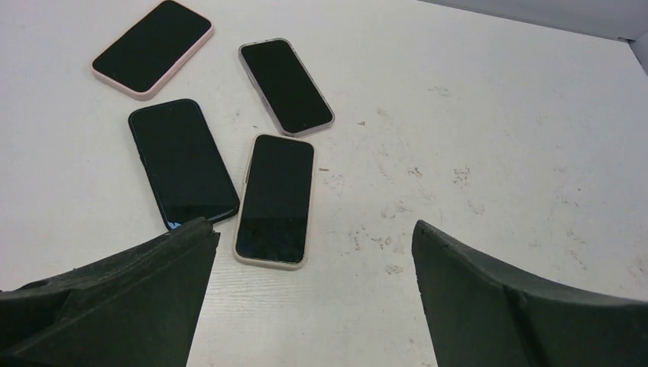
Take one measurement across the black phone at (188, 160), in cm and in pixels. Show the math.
Real span ≈ 7.5 cm
Edges: (148, 176), (218, 150)
Span in pixels = sqrt((218 - 148)^2 + (176 - 150)^2) = 75 px
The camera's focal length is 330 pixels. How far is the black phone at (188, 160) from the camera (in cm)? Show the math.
Depth = focal length * real span / span in pixels = 330 * 7.5 / 75 = 33.0 cm
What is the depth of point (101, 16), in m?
0.409
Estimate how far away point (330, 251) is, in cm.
36.0
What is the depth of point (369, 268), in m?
0.363
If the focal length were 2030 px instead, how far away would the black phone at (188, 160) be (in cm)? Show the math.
Depth = focal length * real span / span in pixels = 2030 * 7.5 / 75 = 203.0 cm
